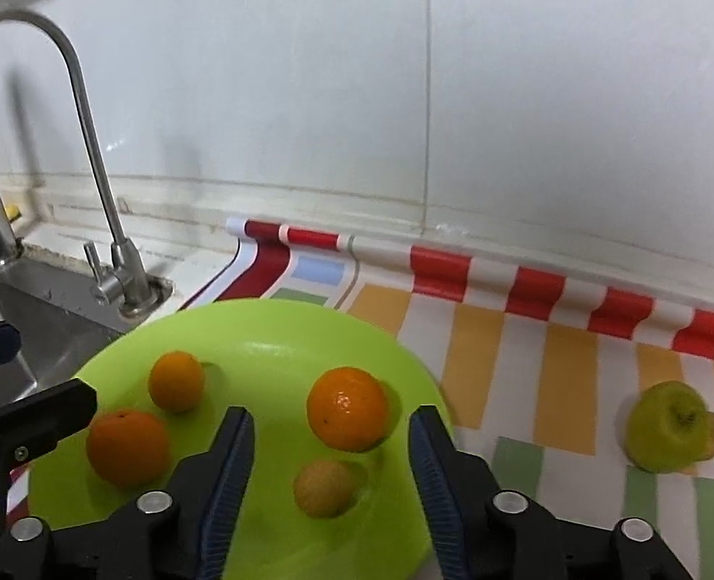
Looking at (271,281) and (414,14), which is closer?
(414,14)

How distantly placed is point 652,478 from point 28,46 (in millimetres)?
680

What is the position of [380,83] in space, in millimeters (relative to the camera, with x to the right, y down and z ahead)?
(17, -137, 274)

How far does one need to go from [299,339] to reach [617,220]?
22.6 centimetres

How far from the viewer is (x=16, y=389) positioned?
0.270 meters

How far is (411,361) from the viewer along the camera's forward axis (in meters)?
0.244

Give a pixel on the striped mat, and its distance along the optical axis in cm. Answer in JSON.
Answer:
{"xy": [542, 379], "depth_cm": 25.4}

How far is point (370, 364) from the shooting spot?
0.249 meters

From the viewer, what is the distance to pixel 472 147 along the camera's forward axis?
27.8 centimetres

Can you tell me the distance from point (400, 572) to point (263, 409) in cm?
12.0

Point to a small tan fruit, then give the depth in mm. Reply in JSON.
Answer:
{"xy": [323, 486], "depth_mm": 176}

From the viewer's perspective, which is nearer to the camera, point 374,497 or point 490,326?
point 374,497

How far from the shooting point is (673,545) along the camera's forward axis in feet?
0.505

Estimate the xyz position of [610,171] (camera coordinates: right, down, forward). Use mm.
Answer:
(164, -77, 248)

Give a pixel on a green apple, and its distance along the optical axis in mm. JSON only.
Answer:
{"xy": [666, 424], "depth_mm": 174}

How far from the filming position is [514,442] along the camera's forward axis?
219mm

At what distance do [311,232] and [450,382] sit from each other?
0.151 metres

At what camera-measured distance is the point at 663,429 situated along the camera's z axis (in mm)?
174

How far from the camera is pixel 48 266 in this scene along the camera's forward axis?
1.348 feet

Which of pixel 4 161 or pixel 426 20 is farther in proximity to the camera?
pixel 4 161
